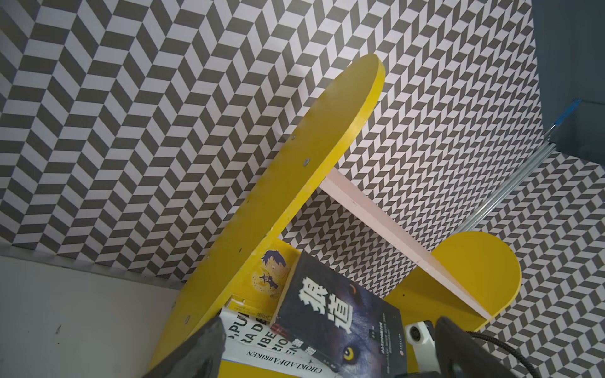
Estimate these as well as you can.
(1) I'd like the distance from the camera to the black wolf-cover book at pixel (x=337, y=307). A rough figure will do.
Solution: 298 mm
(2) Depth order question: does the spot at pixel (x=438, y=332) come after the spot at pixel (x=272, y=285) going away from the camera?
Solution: no
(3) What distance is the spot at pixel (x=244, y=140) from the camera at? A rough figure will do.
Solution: 396 mm
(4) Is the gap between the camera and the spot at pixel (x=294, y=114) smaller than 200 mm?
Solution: no
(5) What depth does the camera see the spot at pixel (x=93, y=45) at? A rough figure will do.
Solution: 272 mm
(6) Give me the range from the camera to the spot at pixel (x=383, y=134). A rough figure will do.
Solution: 489 mm
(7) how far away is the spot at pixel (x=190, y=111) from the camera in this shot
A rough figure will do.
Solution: 344 mm
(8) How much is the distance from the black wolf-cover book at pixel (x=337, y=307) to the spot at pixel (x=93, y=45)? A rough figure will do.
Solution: 455 mm
